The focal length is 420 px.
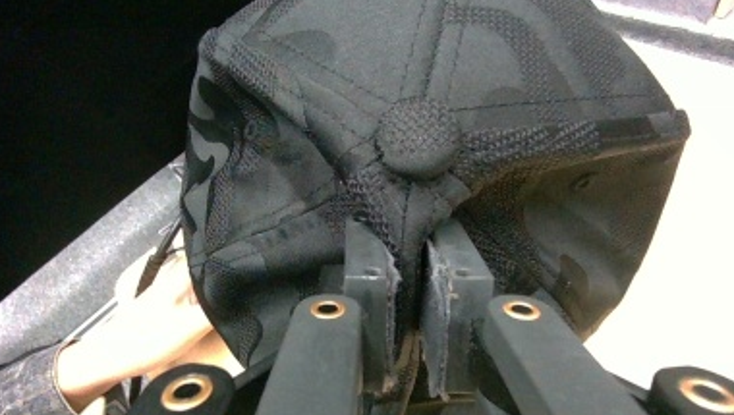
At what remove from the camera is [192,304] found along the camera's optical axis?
31.0cm

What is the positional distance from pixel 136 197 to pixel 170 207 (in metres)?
0.196

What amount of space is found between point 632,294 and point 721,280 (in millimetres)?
58

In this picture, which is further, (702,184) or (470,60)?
(702,184)

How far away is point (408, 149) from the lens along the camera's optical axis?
3.40 inches

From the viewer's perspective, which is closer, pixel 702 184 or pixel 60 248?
pixel 702 184

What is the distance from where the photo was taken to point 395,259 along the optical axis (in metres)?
0.085

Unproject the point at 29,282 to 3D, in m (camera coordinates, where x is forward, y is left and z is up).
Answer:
(1.440, 1.179, -0.264)

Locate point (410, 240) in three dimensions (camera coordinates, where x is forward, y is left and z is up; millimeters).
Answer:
(86, -9, -7)

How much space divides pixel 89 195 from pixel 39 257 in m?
0.287

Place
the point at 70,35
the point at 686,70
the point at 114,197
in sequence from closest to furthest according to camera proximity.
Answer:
1. the point at 686,70
2. the point at 70,35
3. the point at 114,197

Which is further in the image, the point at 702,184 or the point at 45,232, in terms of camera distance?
the point at 45,232

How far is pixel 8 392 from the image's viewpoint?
301 millimetres

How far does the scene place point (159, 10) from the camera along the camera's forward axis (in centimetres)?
114.6

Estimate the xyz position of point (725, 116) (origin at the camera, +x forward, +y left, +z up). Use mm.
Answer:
(373, -316, 80)

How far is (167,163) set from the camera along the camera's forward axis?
57.33 inches

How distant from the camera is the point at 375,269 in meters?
0.077

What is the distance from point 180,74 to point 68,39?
29.5cm

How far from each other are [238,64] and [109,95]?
1.340 meters

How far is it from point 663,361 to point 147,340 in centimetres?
36.4

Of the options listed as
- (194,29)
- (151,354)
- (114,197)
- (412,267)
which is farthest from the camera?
(114,197)

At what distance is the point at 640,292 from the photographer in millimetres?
310

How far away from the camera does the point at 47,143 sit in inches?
46.88
